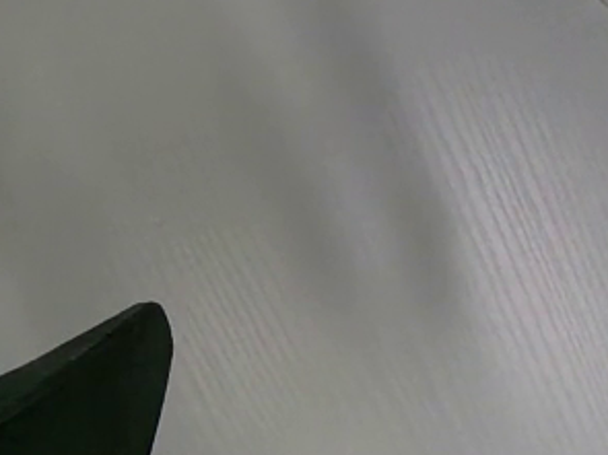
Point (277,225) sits twenty-seven centimetres from the camera.
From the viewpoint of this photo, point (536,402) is twenty-seven centimetres away.
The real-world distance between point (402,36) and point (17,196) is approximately fourteen centimetres.
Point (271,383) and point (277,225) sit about six centimetres from each other.
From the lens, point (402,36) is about twenty-seven centimetres away.
